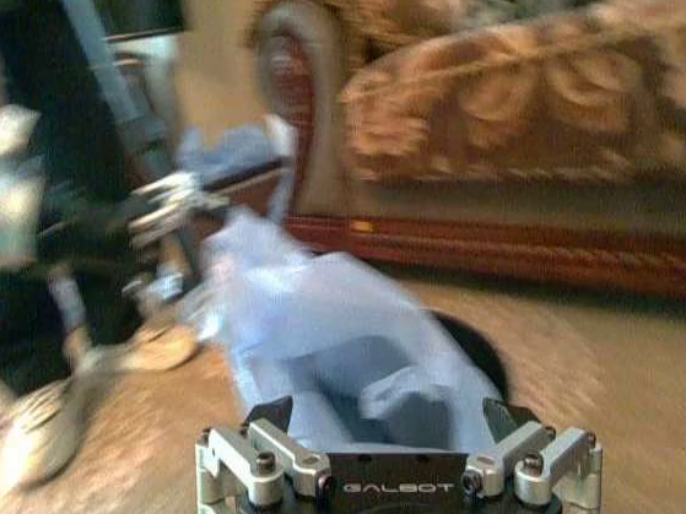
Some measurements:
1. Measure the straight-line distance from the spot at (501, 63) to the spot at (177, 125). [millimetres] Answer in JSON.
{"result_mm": 2162}
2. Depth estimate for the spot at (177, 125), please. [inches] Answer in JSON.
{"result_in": 96.8}
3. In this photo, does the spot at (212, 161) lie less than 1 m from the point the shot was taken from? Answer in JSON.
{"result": false}
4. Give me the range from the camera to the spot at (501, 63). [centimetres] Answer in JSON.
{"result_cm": 75.1}
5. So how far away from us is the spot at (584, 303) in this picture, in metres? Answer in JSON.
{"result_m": 0.879}
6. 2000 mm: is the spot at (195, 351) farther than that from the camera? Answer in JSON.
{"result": false}
